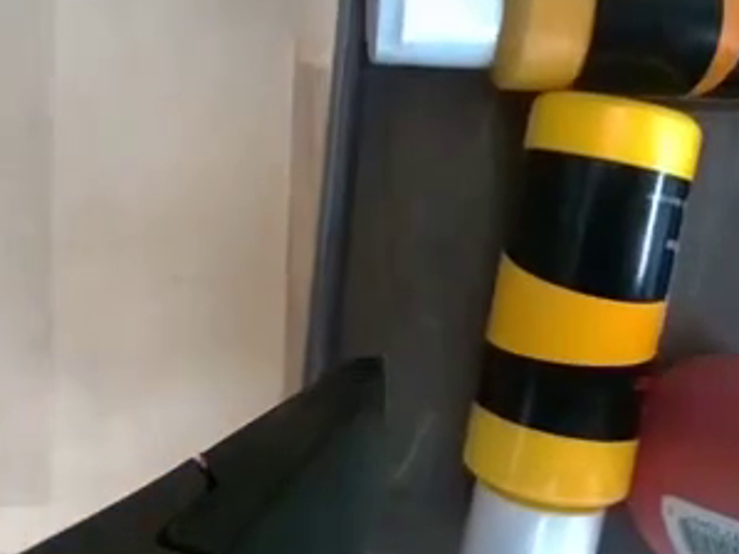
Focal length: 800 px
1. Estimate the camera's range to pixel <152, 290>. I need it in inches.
7 inches
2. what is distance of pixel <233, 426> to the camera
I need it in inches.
7 inches
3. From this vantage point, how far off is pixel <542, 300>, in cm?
15 centimeters
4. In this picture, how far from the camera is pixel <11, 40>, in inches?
6 inches
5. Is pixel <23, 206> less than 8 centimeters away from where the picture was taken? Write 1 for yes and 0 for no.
0
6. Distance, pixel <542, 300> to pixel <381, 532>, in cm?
7 centimeters
